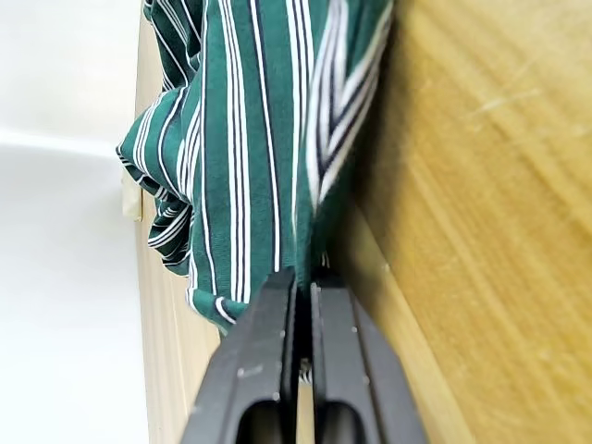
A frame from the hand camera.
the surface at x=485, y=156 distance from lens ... 5.9 centimetres
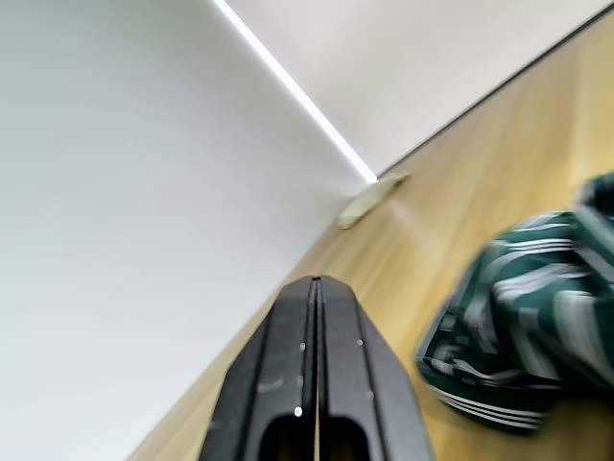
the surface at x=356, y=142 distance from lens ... 97.8 centimetres
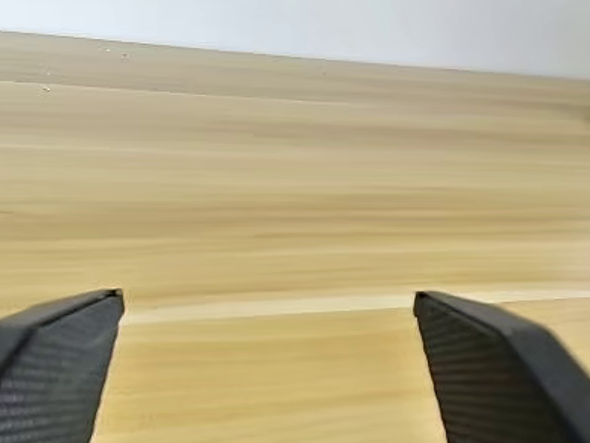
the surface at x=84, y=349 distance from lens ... 8.0 centimetres
